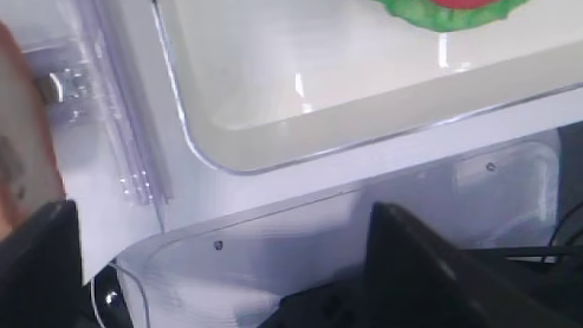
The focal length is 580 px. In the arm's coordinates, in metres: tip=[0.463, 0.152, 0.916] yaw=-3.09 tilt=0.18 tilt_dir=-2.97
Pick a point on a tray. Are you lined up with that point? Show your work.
Tray: pixel (232, 46)
Spot straight below the gripper: (165, 55)
Gap right in the image: about 0.031 m
Gap up in the image: about -0.001 m
Image right, in the arm's axes = (cos(yaw), sin(yaw)) = (cos(-3.09), sin(-3.09)) = (-0.999, -0.052)
Image up, in the arm's axes = (-sin(yaw), cos(yaw)) = (0.052, -0.999)
Move = gap right * image right + gap up * image up = 0.031 * (-0.999, -0.052) + (-0.001) * (0.052, -0.999) = (-0.031, -0.001) m
Target = tip + move = (0.463, 0.152) + (-0.031, -0.001) = (0.432, 0.151) m
Length of the move = sqrt((-0.031)^2 + (-0.001)^2) = 0.031 m
Lined up (within 0.02 m)? 0.031 >= 0.02, so no
